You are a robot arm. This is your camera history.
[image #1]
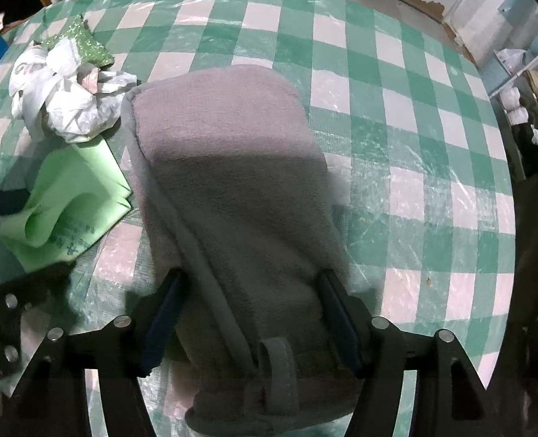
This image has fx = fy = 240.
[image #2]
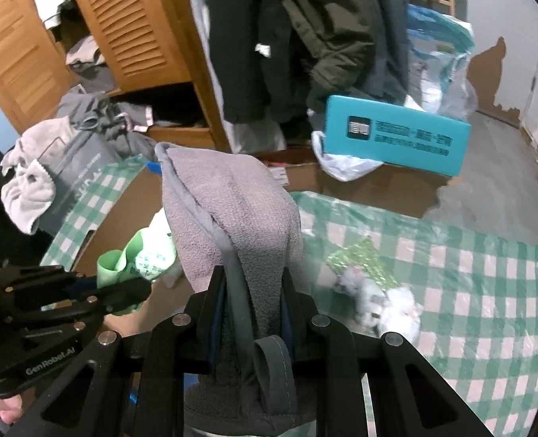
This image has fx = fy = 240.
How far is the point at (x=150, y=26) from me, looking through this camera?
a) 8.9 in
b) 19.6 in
b)
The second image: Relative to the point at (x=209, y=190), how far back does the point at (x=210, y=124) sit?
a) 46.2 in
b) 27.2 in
b)
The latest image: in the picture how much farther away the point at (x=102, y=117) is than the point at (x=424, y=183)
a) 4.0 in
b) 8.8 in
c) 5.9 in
b)
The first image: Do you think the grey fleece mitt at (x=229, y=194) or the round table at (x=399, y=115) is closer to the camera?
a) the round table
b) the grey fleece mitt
b)
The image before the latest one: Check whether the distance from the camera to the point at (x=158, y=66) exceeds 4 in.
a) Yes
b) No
a)
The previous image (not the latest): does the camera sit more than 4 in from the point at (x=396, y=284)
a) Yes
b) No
a)
